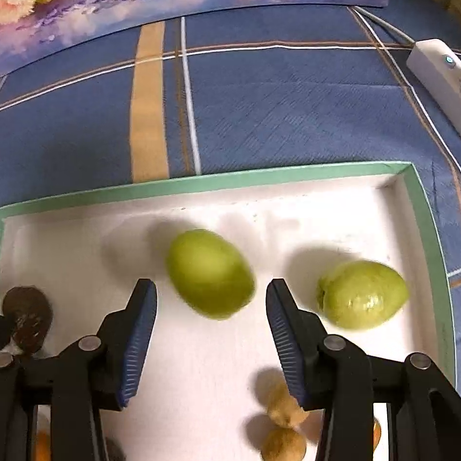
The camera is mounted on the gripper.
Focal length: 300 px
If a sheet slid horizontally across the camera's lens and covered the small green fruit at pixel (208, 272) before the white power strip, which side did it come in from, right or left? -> left
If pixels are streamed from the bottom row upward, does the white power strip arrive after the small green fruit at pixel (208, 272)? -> yes
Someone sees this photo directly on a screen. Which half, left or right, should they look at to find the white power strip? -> right
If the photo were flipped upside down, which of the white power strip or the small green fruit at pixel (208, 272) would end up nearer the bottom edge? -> the white power strip
